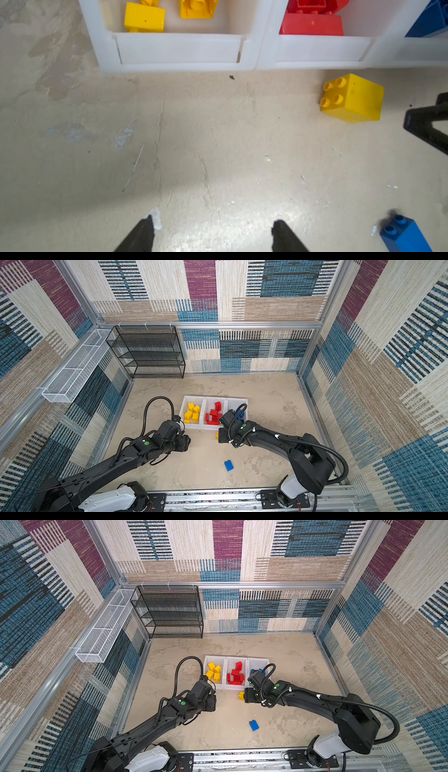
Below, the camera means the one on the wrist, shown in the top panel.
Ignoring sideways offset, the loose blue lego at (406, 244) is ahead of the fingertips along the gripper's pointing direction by 61 mm.
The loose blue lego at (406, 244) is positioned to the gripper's right.
